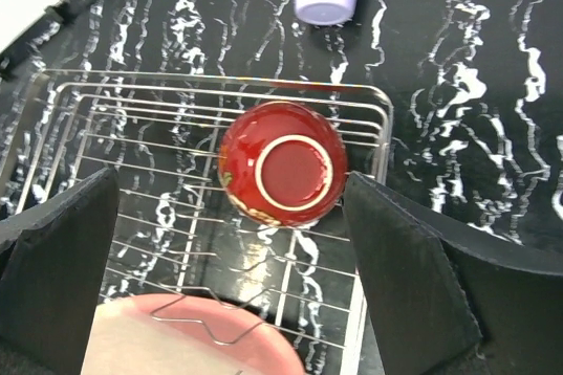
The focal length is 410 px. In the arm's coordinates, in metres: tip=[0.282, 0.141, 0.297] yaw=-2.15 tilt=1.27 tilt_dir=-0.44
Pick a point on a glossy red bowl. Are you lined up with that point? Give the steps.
Glossy red bowl: pixel (282, 157)
Going straight down, the gripper lands at: (353, 245)
Gap right in the image ≈ -0.028 m
Gap up in the image ≈ 0.057 m
Image right, in the arm's axes = (cos(yaw), sin(yaw)) = (cos(-2.15), sin(-2.15)) = (-0.547, -0.837)
Image up, in the arm's axes = (-sin(yaw), cos(yaw)) = (0.837, -0.547)
Move = gap right × image right + gap up × image up = -0.028 × (-0.547, -0.837) + 0.057 × (0.837, -0.547) = (0.063, -0.008) m
Goal = tip + move = (0.282, 0.141) + (0.063, -0.008) = (0.345, 0.133) m
Length of the move = √(0.063² + (-0.008)²) = 0.064 m
Lined up (within 0.02 m)? 0.064 ≥ 0.02, so no
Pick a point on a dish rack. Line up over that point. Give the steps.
Dish rack: pixel (154, 126)
Going straight down, the gripper lands at: (353, 245)
Gap right in the image ≈ -0.231 m
Gap up in the image ≈ 0.157 m
Image right, in the arm's axes = (cos(yaw), sin(yaw)) = (cos(-2.15), sin(-2.15)) = (-0.547, -0.837)
Image up, in the arm's axes = (-sin(yaw), cos(yaw)) = (0.837, -0.547)
Move = gap right × image right + gap up × image up = -0.231 × (-0.547, -0.837) + 0.157 × (0.837, -0.547) = (0.258, 0.107) m
Goal = tip + move = (0.282, 0.141) + (0.258, 0.107) = (0.540, 0.248) m
Length of the move = √(0.258² + 0.107²) = 0.279 m
Already lined up (within 0.02 m)? 0.279 ≥ 0.02, so no
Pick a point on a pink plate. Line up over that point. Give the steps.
Pink plate: pixel (145, 333)
Going straight down, the gripper lands at: (353, 245)
Gap right in the image ≈ -0.168 m
Gap up in the image ≈ -0.074 m
Image right, in the arm's axes = (cos(yaw), sin(yaw)) = (cos(-2.15), sin(-2.15)) = (-0.547, -0.837)
Image up, in the arm's axes = (-sin(yaw), cos(yaw)) = (0.837, -0.547)
Move = gap right × image right + gap up × image up = -0.168 × (-0.547, -0.837) + (-0.074) × (0.837, -0.547) = (0.030, 0.181) m
Goal = tip + move = (0.282, 0.141) + (0.030, 0.181) = (0.312, 0.322) m
Length of the move = √(0.030² + 0.181²) = 0.183 m
Already lined up (within 0.02 m)? 0.183 ≥ 0.02, so no
